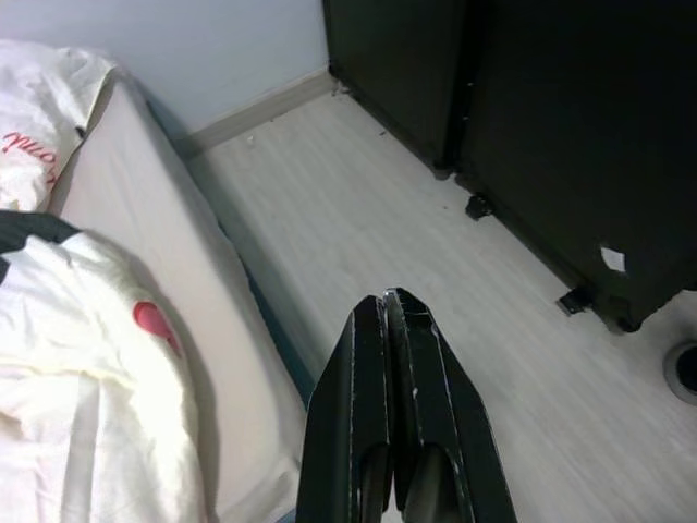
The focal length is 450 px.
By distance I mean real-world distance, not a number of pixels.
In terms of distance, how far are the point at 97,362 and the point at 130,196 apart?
0.893 ft

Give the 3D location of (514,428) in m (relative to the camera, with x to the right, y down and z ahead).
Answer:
(0.283, 0.292, 0.791)

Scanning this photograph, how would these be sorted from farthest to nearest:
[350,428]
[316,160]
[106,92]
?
[316,160]
[106,92]
[350,428]

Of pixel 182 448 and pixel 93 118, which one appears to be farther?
pixel 93 118

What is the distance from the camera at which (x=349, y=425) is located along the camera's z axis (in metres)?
0.069

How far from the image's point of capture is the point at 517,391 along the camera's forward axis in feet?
2.700

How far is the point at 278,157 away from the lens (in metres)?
1.178

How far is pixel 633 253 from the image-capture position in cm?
70.5

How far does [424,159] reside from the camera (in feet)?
3.534

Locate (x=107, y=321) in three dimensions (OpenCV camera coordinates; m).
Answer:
(-0.236, 0.057, 0.429)

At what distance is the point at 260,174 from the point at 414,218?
414 millimetres

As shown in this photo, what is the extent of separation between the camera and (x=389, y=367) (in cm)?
8.1

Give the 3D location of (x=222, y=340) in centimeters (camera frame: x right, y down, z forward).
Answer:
(-14.1, 8.4, 48.5)

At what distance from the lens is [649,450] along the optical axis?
0.762 m

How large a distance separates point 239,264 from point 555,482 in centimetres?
62.5

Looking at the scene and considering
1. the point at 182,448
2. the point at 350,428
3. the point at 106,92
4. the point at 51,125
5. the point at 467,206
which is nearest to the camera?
the point at 350,428

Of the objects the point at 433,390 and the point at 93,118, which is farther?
the point at 93,118

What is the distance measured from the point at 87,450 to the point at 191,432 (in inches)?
3.15

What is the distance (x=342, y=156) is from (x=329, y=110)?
185mm

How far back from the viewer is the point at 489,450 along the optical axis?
0.067m

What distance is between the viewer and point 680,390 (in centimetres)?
80.5

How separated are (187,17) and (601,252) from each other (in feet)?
3.064
